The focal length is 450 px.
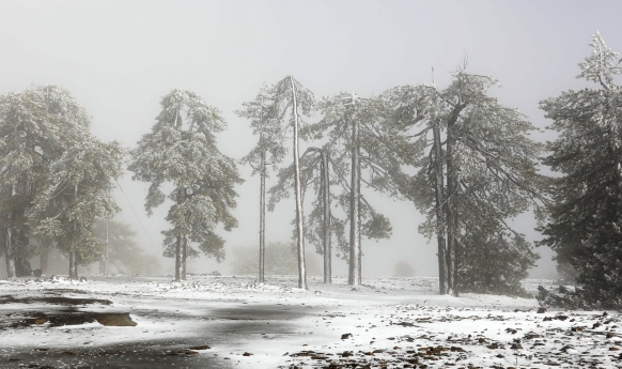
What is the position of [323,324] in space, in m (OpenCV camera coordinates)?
(0.28, 3.14, 10.08)

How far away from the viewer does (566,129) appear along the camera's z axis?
19.4 m

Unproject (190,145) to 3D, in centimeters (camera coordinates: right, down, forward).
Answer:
(-685, -219, 2556)

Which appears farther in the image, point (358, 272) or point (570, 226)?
point (358, 272)

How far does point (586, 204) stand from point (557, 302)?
3.83 meters

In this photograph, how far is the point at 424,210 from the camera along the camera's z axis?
24881 mm

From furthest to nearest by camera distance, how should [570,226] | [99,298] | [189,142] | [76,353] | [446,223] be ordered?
[189,142], [446,223], [570,226], [99,298], [76,353]

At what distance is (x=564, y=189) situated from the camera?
58.4 feet

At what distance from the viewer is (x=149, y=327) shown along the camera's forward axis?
29.4 ft

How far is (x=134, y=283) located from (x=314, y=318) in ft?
49.9

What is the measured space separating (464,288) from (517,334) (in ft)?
56.4

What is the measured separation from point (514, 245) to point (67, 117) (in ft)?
93.5

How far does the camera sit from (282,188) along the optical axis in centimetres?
3138

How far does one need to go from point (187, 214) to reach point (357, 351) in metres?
20.0

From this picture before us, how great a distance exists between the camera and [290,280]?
1206 inches

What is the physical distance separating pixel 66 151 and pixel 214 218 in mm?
8635

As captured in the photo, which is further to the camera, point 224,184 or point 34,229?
point 224,184

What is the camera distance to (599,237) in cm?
1583

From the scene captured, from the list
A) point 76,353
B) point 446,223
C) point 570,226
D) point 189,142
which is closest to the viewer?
point 76,353

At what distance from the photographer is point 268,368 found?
5.44 m

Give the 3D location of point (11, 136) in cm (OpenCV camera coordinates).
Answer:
(-1760, -282, 2636)

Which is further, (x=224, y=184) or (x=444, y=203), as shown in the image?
(x=224, y=184)

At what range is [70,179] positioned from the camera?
23795 millimetres
